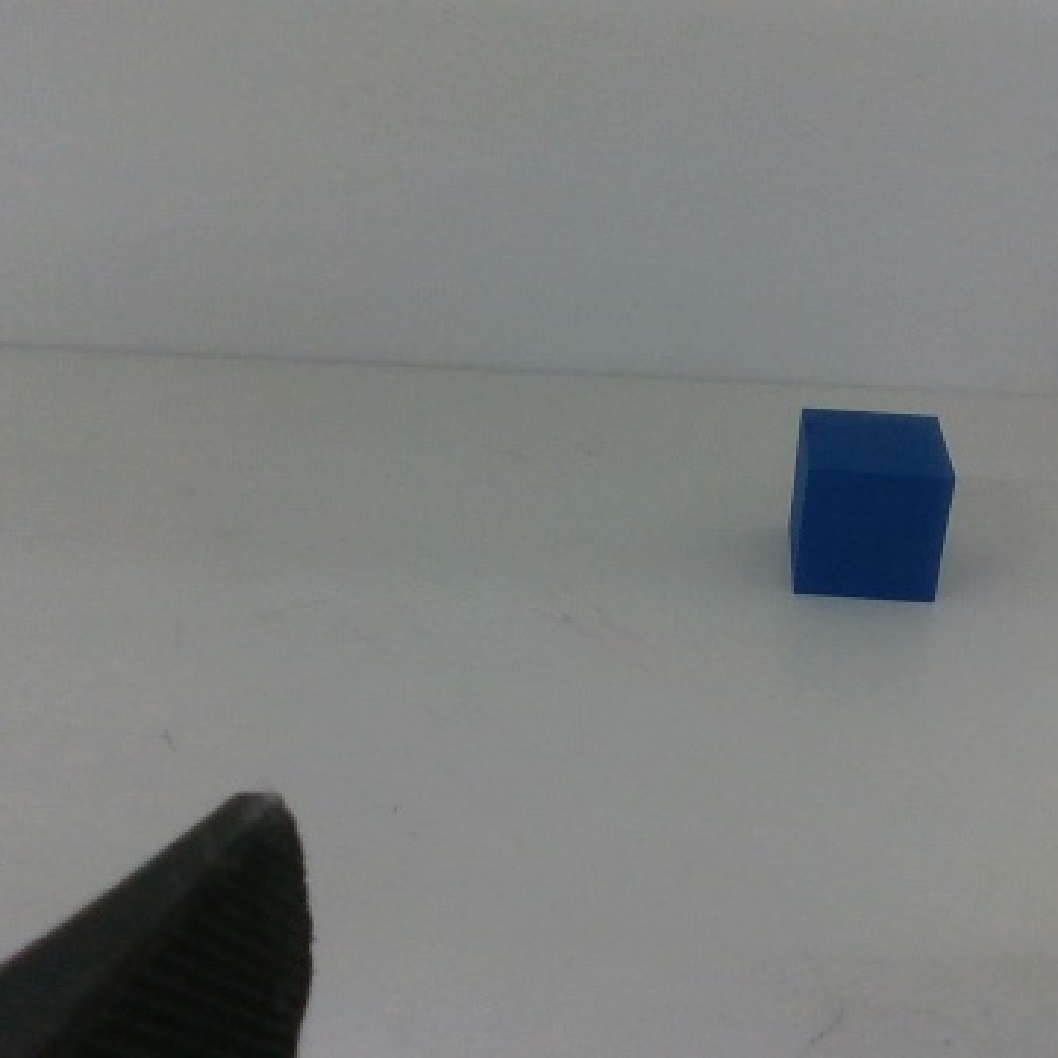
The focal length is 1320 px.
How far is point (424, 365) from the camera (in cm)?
65.0
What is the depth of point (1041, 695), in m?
0.42
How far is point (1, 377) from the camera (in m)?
0.62
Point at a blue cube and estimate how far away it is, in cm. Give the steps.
Position in the image: (874, 504)
Edge pixels: (865, 599), (879, 411)
Apparent span = √((879 - 865)² + (599 - 411)²) = 189 px
Physical span ≈ 7.0 cm
Distance = focal length × physical span / apparent span = 1320 × 7.0 / 189 = 48.9 cm
